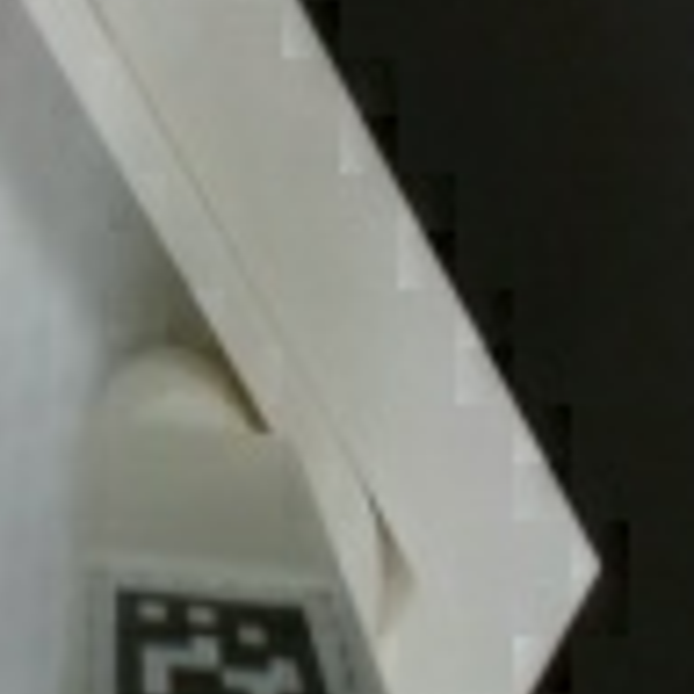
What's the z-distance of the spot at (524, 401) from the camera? 206 millimetres
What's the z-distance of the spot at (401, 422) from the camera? 174 millimetres
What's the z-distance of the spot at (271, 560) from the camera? 130 millimetres
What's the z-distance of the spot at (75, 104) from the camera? 183 millimetres
